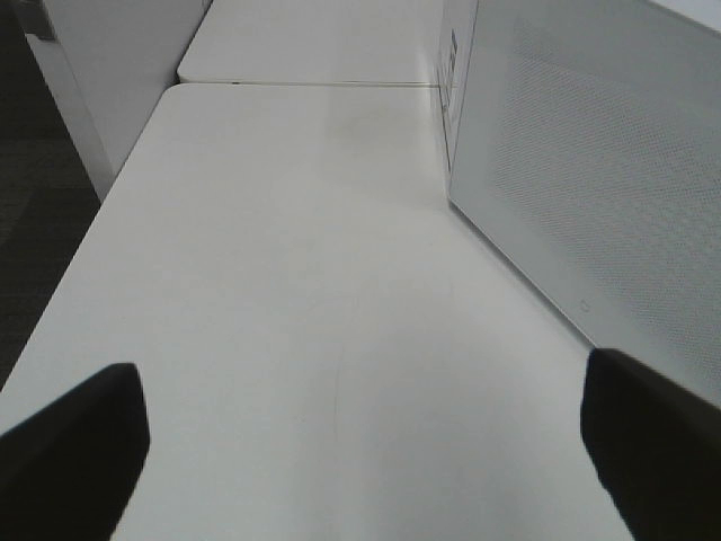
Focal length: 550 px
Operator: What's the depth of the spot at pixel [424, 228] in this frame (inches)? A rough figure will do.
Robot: 21 inches.
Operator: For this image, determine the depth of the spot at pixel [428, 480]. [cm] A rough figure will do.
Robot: 36 centimeters.
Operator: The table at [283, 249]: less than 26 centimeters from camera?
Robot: No.
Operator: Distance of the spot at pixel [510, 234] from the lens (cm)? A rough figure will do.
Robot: 47 centimeters.
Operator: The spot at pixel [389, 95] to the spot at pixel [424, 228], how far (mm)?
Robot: 237 millimeters.
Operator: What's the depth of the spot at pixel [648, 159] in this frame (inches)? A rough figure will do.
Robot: 13 inches.
